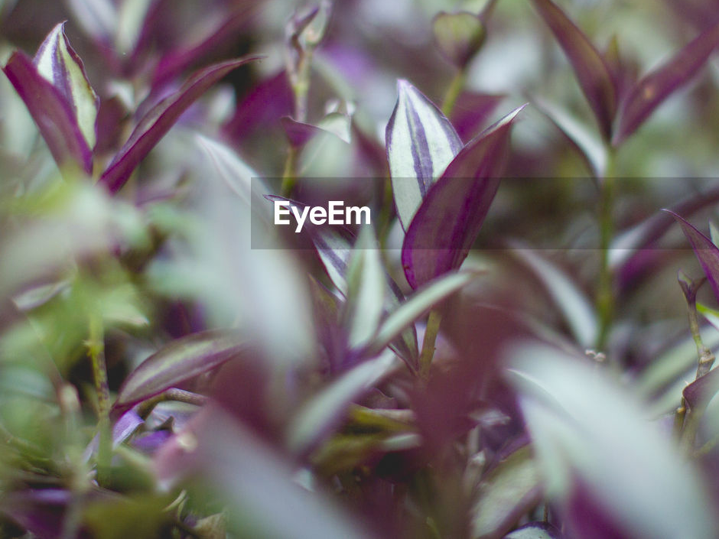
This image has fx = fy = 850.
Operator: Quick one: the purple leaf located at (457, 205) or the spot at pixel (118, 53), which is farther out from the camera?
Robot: the spot at pixel (118, 53)
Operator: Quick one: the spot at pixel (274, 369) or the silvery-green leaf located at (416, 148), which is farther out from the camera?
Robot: the silvery-green leaf located at (416, 148)
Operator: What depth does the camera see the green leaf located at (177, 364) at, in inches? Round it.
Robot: 7 in
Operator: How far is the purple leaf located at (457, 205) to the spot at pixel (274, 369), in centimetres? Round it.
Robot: 6 cm
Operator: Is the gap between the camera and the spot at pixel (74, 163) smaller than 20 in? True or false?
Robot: true
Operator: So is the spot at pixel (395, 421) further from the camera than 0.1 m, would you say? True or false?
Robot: true
